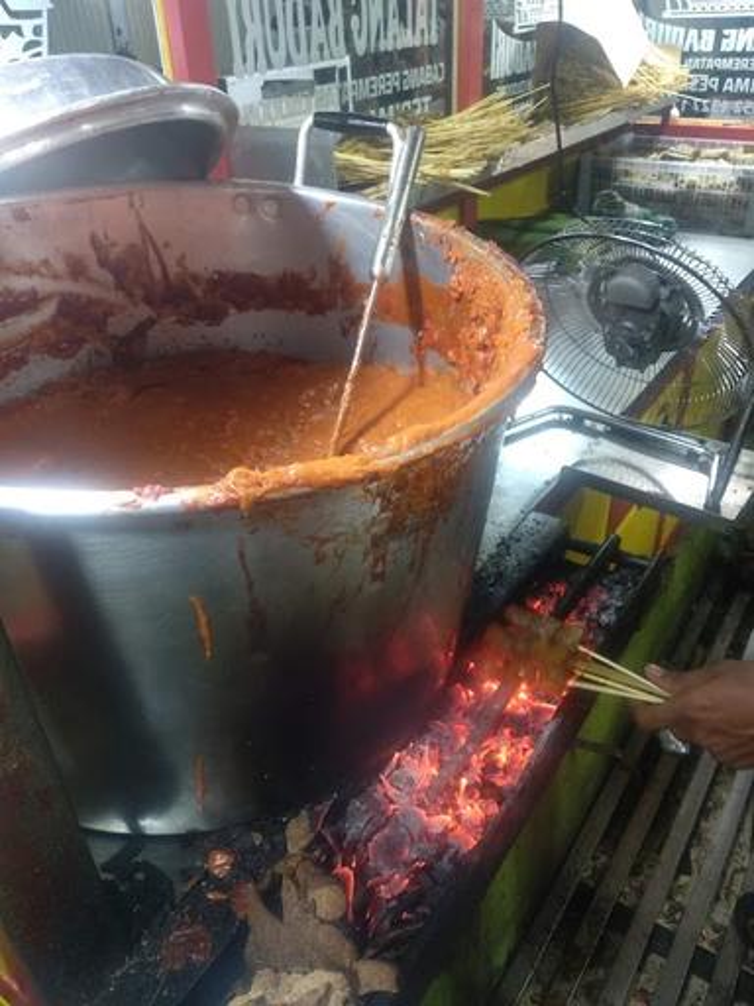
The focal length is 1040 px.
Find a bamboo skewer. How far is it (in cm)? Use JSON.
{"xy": [613, 678], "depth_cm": 98.4}
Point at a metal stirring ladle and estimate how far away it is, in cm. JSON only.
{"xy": [389, 223], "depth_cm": 88.0}
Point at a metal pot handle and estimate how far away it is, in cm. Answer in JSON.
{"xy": [348, 130], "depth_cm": 99.3}
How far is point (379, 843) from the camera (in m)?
0.852
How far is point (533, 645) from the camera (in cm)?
99.2
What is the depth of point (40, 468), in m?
0.945
